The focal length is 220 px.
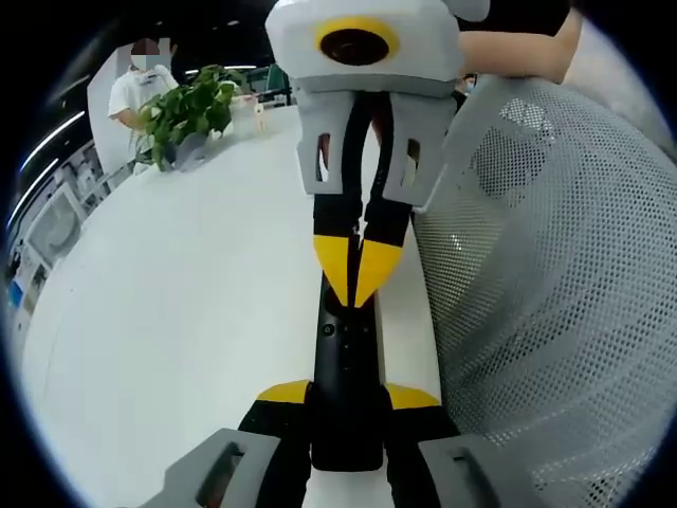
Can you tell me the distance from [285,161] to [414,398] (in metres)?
0.412

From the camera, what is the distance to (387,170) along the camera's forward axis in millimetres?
102

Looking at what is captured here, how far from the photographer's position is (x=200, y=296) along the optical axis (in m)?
0.170

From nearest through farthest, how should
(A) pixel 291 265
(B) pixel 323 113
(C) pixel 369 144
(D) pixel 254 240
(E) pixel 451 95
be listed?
1. (E) pixel 451 95
2. (B) pixel 323 113
3. (A) pixel 291 265
4. (D) pixel 254 240
5. (C) pixel 369 144

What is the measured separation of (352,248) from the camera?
0.421 ft

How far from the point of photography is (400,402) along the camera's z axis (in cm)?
8.1

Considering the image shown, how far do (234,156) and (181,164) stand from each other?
6.00 inches

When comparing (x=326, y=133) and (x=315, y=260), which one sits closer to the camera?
(x=326, y=133)

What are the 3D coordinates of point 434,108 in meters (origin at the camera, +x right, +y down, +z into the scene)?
(0.041, -0.080, 0.082)

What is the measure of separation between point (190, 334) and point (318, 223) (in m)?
0.140

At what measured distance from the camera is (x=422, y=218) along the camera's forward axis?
23.7cm

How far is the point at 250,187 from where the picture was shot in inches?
11.81

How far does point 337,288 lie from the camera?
0.138 meters

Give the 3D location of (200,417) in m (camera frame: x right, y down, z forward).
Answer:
(-0.103, 0.100, 0.103)

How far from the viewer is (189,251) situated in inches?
8.25

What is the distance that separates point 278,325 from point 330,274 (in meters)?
0.060

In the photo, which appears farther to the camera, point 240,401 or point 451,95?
point 240,401

